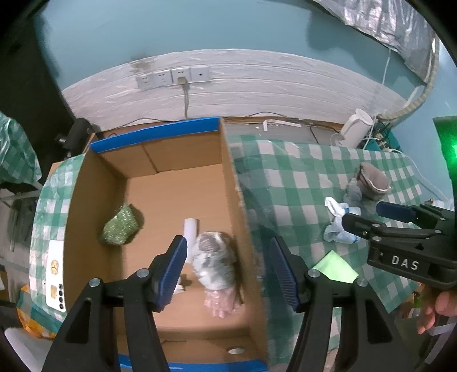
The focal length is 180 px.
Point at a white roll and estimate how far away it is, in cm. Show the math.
Position in the image: (191, 225)
Edge pixels: (190, 218), (190, 263)
Size in the image = 263 - 218 = 45 px
Physical size ≈ 6.9 cm
Distance = focal length · physical size / size in the image = 180 · 6.9 / 45 = 27.6 cm
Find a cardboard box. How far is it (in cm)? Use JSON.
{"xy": [175, 172], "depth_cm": 32.0}
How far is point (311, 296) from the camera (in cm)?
6.1
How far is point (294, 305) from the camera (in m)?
0.064
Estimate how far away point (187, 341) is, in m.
0.183
